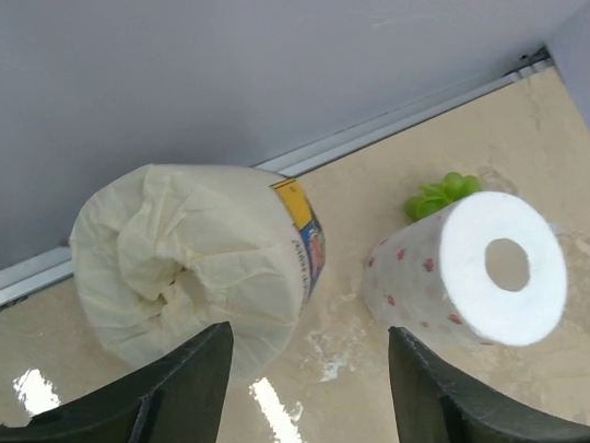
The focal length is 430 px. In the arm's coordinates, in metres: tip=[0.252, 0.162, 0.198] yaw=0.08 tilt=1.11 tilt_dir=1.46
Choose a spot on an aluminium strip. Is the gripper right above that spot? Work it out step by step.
Aluminium strip: at (3, 287)
Going straight down, the gripper lands at: (266, 345)
Error right in the picture: about -0.156 m
Error up in the picture: about 0.045 m
Picture right, in the arm's axes = (cos(yaw), sin(yaw)) = (cos(0.08), sin(0.08)) = (0.997, 0.080)
Picture up, in the arm's axes = (-sin(yaw), cos(yaw)) = (-0.080, 0.997)
Move = error right * picture right + error up * picture up = -0.156 * (0.997, 0.080) + 0.045 * (-0.080, 0.997) = (-0.159, 0.032) m
Goal = tip + move = (0.252, 0.162) + (-0.159, 0.032) = (0.093, 0.194) m
Distance to move = sqrt((-0.159)^2 + 0.032^2) = 0.162 m
Lined up (within 0.02 m)? 0.162 >= 0.02, so no
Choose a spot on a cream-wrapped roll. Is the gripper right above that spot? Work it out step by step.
Cream-wrapped roll: at (184, 248)
Going straight down, the gripper lands at: (266, 345)
Error right in the picture: about -0.042 m
Error up in the picture: about 0.040 m
Picture right, in the arm's axes = (cos(yaw), sin(yaw)) = (cos(0.08), sin(0.08)) = (0.997, 0.080)
Picture up, in the arm's axes = (-sin(yaw), cos(yaw)) = (-0.080, 0.997)
Move = error right * picture right + error up * picture up = -0.042 * (0.997, 0.080) + 0.040 * (-0.080, 0.997) = (-0.045, 0.037) m
Goal = tip + move = (0.252, 0.162) + (-0.045, 0.037) = (0.207, 0.199) m
Distance to move = sqrt((-0.045)^2 + 0.037^2) = 0.058 m
Lined up (within 0.02 m)? 0.058 >= 0.02, so no
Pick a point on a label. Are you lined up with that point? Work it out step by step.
Label: at (309, 251)
Going straight down, the gripper lands at: (266, 345)
Error right in the picture: about 0.024 m
Error up in the picture: about 0.052 m
Picture right, in the arm's axes = (cos(yaw), sin(yaw)) = (cos(0.08), sin(0.08)) = (0.997, 0.080)
Picture up, in the arm's axes = (-sin(yaw), cos(yaw)) = (-0.080, 0.997)
Move = error right * picture right + error up * picture up = 0.024 * (0.997, 0.080) + 0.052 * (-0.080, 0.997) = (0.020, 0.054) m
Goal = tip + move = (0.252, 0.162) + (0.020, 0.054) = (0.272, 0.216) m
Distance to move = sqrt(0.020^2 + 0.054^2) = 0.058 m
Lined up (within 0.02 m)? 0.058 >= 0.02, so no
